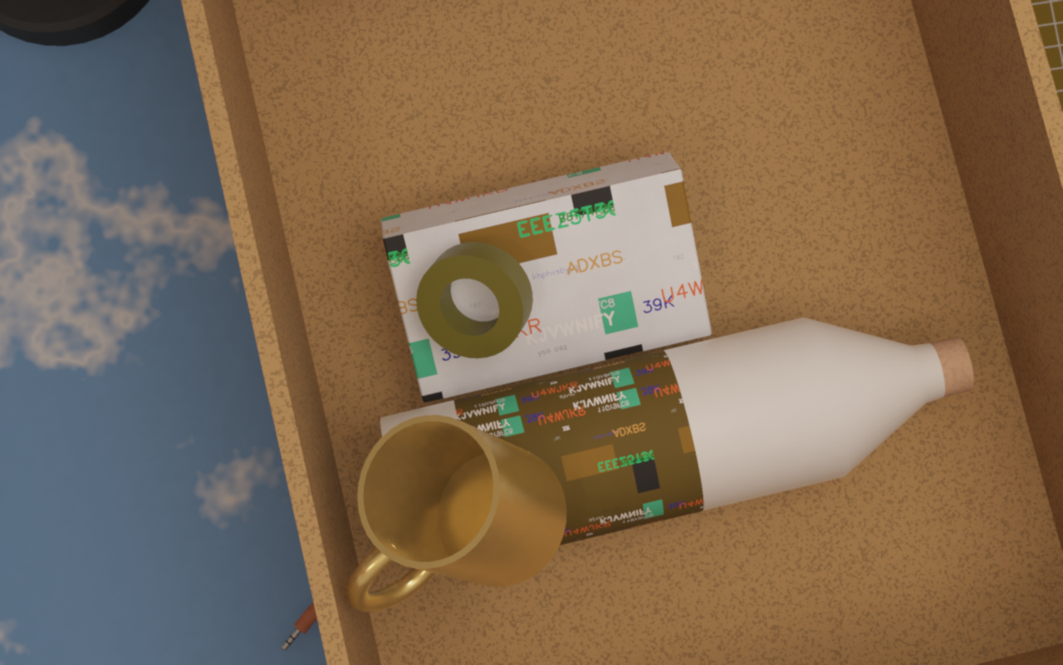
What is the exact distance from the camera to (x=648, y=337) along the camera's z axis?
1.018 metres

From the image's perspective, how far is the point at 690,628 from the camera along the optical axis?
40.68 inches

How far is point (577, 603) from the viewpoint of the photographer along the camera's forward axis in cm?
103.5

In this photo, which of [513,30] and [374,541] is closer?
[374,541]

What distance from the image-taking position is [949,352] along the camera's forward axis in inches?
39.23

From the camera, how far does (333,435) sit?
3.437ft

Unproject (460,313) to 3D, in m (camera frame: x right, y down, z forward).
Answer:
(-0.038, -0.010, 0.993)

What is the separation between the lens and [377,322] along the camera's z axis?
3.466 ft

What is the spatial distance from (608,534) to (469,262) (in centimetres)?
18.4

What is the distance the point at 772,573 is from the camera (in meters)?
1.037

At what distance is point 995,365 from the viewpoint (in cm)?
105.3

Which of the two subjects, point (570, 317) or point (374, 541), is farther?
point (570, 317)

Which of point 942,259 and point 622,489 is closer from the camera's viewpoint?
point 622,489

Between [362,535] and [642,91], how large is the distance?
0.297m

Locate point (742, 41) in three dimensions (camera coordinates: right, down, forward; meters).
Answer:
(0.121, -0.167, 1.078)

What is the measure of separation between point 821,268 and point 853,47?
0.427ft

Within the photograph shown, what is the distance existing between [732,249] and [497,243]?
0.491 ft
